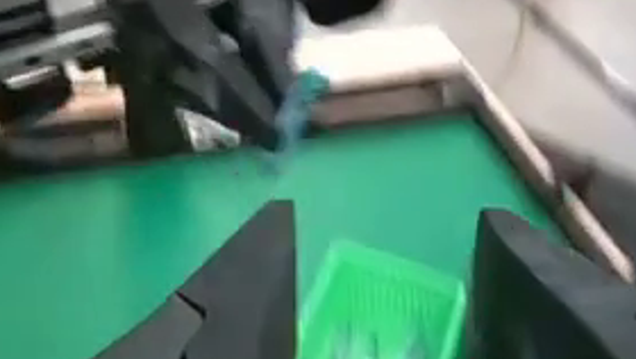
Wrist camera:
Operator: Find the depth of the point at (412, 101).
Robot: Along the camera's viewing axis, the point at (412, 101) is 85.4 cm out.
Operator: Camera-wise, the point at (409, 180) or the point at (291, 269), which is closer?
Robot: In this photo, of the point at (409, 180) and the point at (291, 269), the one closer to the camera is the point at (291, 269).
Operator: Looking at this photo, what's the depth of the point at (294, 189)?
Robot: Along the camera's viewing axis, the point at (294, 189) is 74.6 cm out.
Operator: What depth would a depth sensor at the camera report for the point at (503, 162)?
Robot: In this image, the depth of the point at (503, 162) is roughly 80.9 cm.
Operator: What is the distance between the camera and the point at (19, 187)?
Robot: From the lens, the point at (19, 187) is about 70.8 cm away.
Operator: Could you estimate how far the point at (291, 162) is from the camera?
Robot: The camera depth at the point at (291, 162) is 77.2 cm.
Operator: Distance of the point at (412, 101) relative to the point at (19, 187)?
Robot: The distance separating the point at (19, 187) and the point at (412, 101) is roughly 43.5 cm.
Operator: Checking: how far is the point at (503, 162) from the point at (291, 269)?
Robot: Taking depth into account, the point at (503, 162) and the point at (291, 269) are 74.6 cm apart.
